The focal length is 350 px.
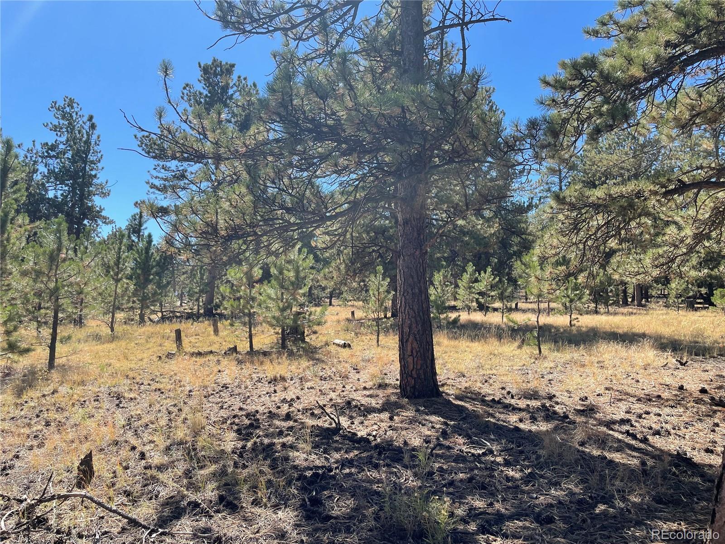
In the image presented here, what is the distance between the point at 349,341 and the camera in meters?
12.9

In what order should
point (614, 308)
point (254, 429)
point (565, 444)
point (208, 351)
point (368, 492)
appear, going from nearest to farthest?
point (368, 492), point (565, 444), point (254, 429), point (208, 351), point (614, 308)

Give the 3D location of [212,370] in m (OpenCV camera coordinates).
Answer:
(-3.56, 2.33, 8.27)

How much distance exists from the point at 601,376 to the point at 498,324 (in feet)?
34.7

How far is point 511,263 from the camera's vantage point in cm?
1905

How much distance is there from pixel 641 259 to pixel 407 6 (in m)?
5.54

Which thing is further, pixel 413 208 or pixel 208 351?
pixel 208 351

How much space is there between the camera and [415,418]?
4734 mm

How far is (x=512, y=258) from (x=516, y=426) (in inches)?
648

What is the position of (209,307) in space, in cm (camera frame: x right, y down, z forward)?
(-997, 229, 2277)

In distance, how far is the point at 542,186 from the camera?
6.86 meters

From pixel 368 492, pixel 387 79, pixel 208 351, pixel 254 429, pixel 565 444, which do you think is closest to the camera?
pixel 368 492

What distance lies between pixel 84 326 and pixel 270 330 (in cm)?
1400

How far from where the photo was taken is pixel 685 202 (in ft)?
16.4

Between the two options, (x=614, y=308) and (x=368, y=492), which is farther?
(x=614, y=308)

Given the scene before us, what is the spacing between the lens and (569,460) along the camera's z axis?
11.4ft

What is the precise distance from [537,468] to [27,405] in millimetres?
8024

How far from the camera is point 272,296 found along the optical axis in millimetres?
10656

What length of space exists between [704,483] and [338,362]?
276 inches

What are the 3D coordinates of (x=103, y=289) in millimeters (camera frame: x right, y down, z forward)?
(-9164, 618, 12383)

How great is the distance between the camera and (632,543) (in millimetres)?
2281

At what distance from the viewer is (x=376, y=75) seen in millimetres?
5727

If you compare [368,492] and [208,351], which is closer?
[368,492]
